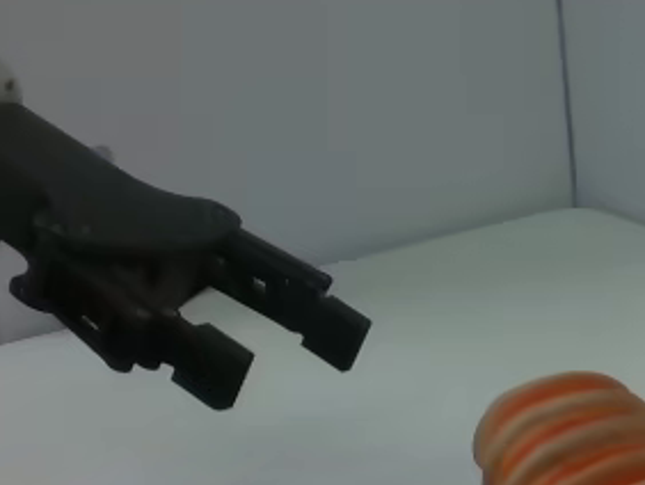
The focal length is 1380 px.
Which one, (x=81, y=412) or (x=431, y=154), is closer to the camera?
(x=81, y=412)

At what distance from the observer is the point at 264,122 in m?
0.874

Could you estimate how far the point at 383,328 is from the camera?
76.7cm

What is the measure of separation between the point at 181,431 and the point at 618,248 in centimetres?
32.2

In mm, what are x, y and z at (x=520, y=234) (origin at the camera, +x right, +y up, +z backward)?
(131, 5, -911)

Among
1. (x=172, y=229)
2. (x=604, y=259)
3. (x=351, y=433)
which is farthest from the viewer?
(x=604, y=259)

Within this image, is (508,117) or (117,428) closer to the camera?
(117,428)

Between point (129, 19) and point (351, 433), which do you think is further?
point (129, 19)

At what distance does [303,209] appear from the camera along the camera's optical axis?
898 mm

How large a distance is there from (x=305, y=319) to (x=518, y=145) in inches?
20.61

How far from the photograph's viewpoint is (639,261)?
0.811m

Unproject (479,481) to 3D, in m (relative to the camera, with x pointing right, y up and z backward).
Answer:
(0.064, -0.098, -0.562)

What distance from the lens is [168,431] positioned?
669 millimetres

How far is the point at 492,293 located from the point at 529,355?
0.108 meters

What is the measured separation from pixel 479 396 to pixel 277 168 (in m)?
0.285

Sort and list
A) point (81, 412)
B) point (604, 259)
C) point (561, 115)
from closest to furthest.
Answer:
point (81, 412) → point (604, 259) → point (561, 115)

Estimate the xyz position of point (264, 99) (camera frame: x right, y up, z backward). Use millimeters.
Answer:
(-36, 89, -870)

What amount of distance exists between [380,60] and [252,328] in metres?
0.202

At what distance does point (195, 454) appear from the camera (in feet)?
2.085

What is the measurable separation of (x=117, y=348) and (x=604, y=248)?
1.632 feet

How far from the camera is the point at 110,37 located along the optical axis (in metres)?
0.829

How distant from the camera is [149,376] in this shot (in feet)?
2.457

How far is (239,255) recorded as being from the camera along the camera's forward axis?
0.441m
